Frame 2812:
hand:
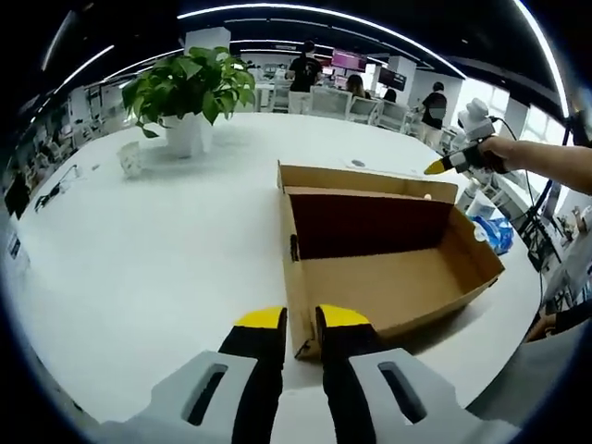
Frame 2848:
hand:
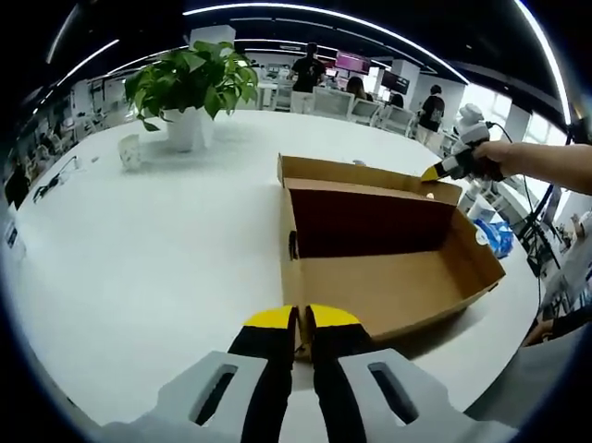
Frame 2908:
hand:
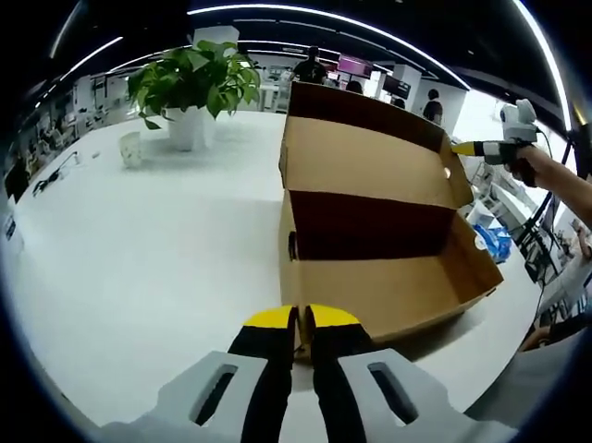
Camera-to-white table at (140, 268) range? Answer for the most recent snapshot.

183mm.

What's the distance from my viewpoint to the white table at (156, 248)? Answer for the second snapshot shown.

215mm.

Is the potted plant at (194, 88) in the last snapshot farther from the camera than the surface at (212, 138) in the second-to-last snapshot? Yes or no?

No.

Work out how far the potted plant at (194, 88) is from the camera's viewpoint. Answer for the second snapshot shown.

298mm.

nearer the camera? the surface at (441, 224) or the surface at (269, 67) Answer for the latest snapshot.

The surface at (441, 224).

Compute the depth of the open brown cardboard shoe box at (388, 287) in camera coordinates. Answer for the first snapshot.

236mm.

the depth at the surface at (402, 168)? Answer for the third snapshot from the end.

562mm.

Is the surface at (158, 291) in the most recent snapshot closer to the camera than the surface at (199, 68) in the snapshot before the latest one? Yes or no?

Yes.

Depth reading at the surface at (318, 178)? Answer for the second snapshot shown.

350mm.

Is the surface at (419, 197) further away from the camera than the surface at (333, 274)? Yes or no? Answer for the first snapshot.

Yes.

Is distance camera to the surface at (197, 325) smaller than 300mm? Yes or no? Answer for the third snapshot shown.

Yes.

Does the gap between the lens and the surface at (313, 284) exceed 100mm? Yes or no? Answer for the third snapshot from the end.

Yes.

